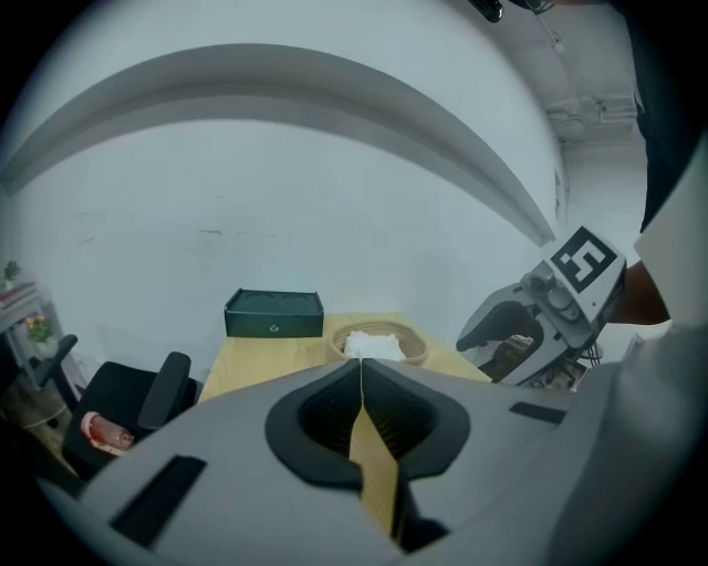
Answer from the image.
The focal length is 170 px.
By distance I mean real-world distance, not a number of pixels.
Q1. Work out how far the point at x=360, y=312 is from the point at x=388, y=280. Reply in plain English.
A1. 16.2 cm or so.

Q2. Need the farther of the point at x=402, y=254 and the point at x=292, y=170 from the camera. Reply in plain English.
A2. Probably the point at x=402, y=254.

Q3. What depth does the camera see the point at x=360, y=312 at? Reply in plain English.
A3. Around 61.2 cm.

Q4. Depth-wise, the point at x=466, y=306 or the point at x=256, y=163: which comes first? Reply in plain English.
A4. The point at x=256, y=163 is closer.

Q5. How far is it from the point at x=402, y=254 over to the point at x=357, y=145? Reply in plain English.
A5. Straight line: 40.9 cm.

